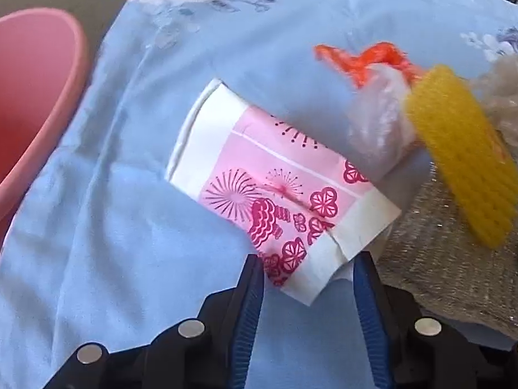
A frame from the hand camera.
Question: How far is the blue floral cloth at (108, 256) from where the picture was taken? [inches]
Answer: 5.0 inches, roughly.

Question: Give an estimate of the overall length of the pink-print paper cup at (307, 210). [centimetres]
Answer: Approximately 8.2 centimetres.

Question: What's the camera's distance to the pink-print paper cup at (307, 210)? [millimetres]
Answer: I'd say 124 millimetres.

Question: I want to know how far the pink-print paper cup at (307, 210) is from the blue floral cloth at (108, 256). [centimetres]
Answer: Estimated: 8.7 centimetres.

